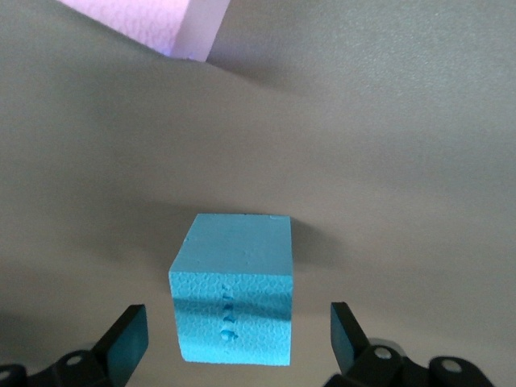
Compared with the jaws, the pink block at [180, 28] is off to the left.
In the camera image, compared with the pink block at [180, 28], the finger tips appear lower.
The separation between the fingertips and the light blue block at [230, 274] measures 3.1 cm.
